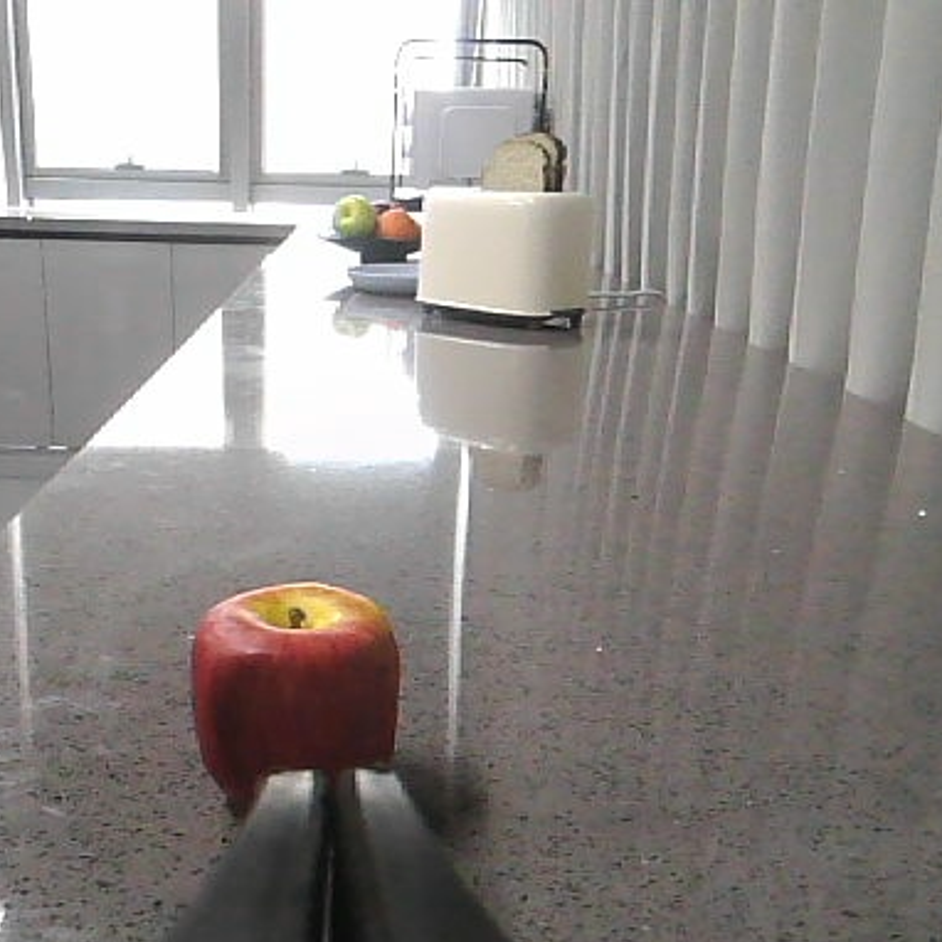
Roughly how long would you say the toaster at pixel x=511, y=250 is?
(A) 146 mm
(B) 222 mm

B

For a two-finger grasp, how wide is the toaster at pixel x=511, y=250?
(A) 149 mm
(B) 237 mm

A

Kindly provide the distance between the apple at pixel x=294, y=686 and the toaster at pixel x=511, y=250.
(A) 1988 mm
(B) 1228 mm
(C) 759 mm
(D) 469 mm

B

